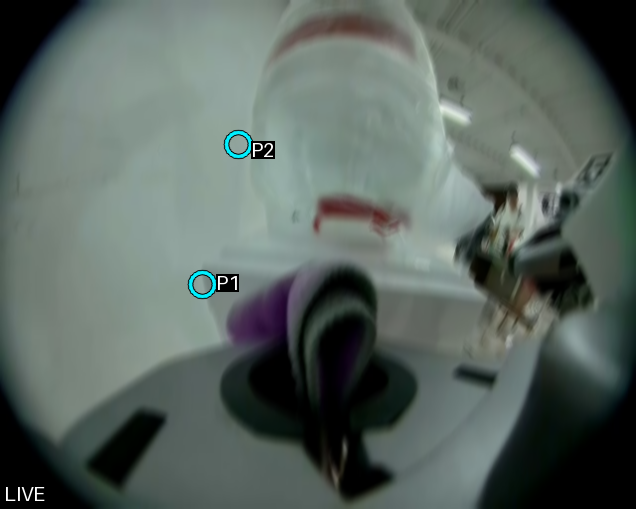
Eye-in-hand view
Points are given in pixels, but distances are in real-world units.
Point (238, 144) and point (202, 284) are 19.9 inches apart.
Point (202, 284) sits 15.1 inches from the camera.
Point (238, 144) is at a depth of 17.4 inches.
